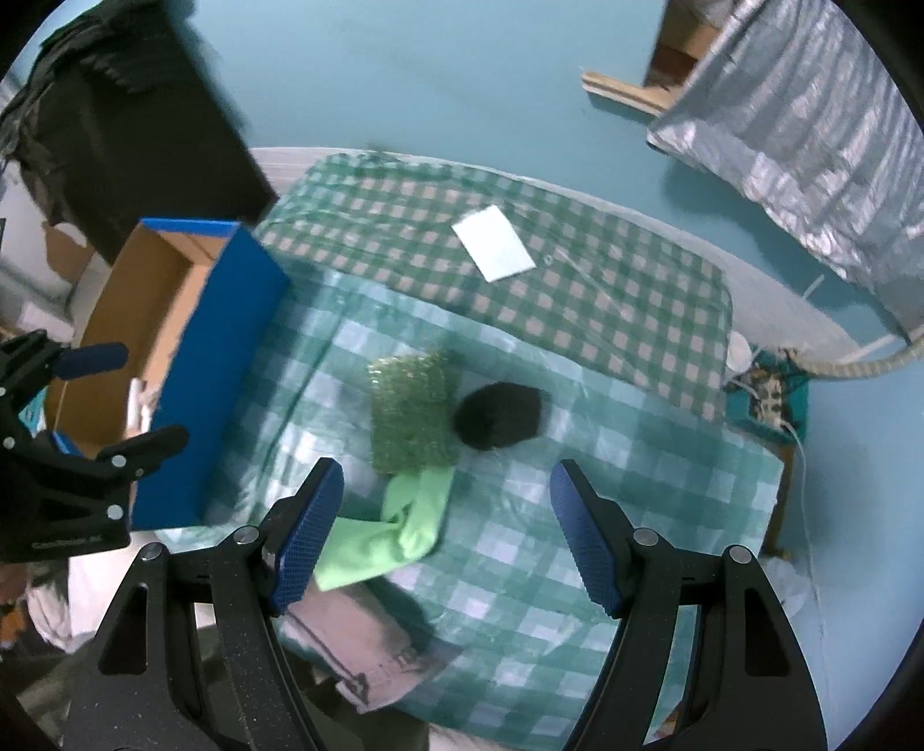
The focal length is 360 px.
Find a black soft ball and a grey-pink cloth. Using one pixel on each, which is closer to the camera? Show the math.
Black soft ball: at (498, 416), depth ~ 26.4 cm
Grey-pink cloth: at (358, 636), depth ~ 22.0 cm
Comparison: 22.0 < 26.4
Closer: grey-pink cloth
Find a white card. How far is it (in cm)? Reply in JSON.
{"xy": [494, 243], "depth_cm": 73.4}
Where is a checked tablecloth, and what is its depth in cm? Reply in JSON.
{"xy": [520, 549], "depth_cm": 27.9}
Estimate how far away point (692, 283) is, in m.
0.666
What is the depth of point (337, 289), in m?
0.363
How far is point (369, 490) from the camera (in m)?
0.303
